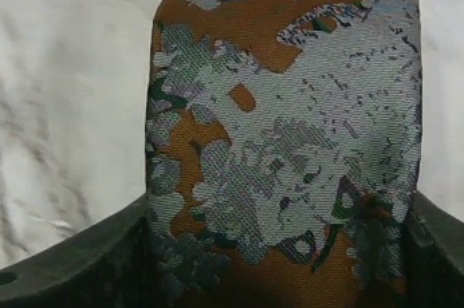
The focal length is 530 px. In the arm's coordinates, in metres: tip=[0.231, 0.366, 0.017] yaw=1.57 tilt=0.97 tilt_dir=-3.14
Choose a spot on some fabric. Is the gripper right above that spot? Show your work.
Fabric: at (283, 125)
Going straight down, the gripper lands at: (286, 181)
Offset right in the picture ~ 0.002 m
Offset up in the picture ~ 0.012 m
Picture right, in the arm's axes = (cos(yaw), sin(yaw)) = (cos(1.57), sin(1.57)) = (0.001, 1.000)
Picture up, in the arm's axes = (-sin(yaw), cos(yaw)) = (-1.000, 0.001)
Move = offset right * picture right + offset up * picture up = 0.002 * (0.001, 1.000) + 0.012 * (-1.000, 0.001) = (-0.012, 0.002) m
New position = tip + move = (0.231, 0.366) + (-0.012, 0.002) = (0.219, 0.368) m
Length of the move = sqrt((-0.012)**2 + 0.002**2) = 0.012 m
Lined up (within 0.02 m)? 0.012 < 0.02, so yes
